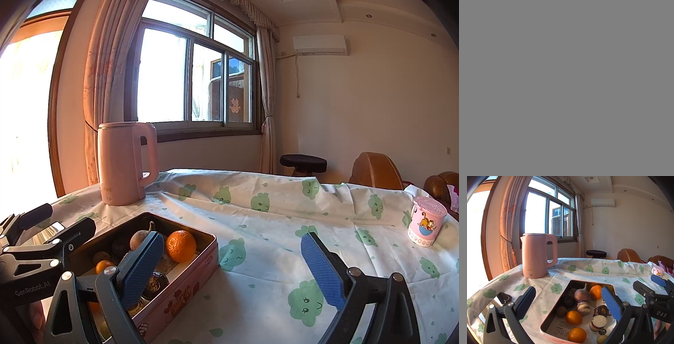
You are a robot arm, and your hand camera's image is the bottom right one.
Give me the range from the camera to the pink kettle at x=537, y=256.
34.2 cm.

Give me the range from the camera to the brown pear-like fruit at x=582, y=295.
19.5 cm.

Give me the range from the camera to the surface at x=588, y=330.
12.5 cm.

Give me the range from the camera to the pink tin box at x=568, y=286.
24.9 cm.

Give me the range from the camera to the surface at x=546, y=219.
128.8 cm.

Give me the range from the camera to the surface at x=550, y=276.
38.2 cm.

